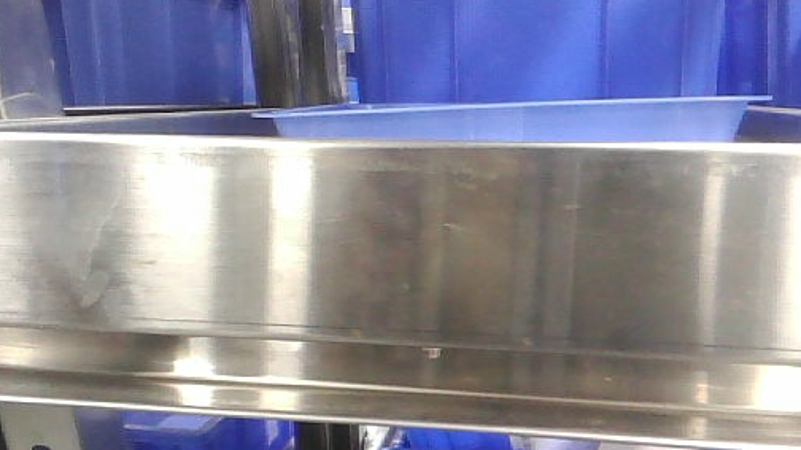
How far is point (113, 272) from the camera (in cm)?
27.7
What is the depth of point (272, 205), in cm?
26.1
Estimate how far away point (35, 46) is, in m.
0.42
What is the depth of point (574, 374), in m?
0.29
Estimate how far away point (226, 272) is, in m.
0.27
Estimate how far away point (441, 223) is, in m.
0.26
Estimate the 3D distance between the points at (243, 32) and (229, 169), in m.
0.87
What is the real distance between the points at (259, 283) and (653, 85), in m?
0.55
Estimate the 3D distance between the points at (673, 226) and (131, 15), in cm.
74.4
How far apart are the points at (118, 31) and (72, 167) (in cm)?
60.0
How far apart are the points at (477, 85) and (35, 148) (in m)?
0.52
